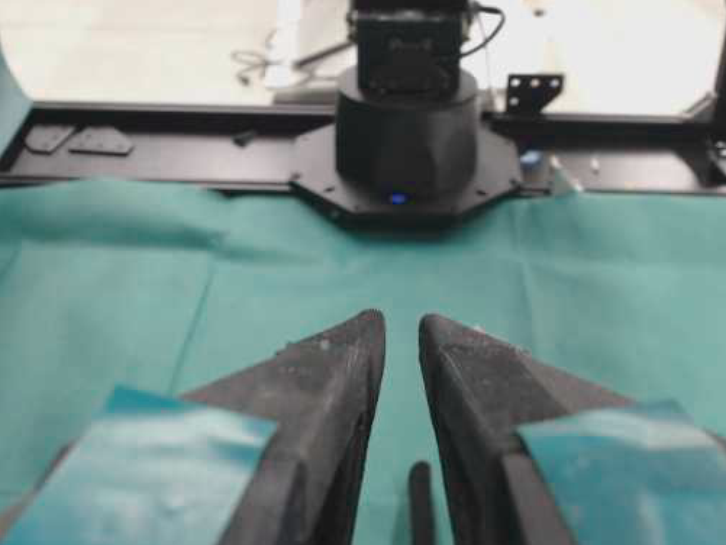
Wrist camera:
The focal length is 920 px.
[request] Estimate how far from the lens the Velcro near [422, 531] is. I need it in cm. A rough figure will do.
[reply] 47
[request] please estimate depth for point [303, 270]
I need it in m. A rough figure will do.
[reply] 0.69
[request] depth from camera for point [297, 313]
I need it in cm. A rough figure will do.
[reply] 64
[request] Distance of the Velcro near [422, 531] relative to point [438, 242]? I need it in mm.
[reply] 305
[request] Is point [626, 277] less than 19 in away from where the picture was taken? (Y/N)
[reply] N
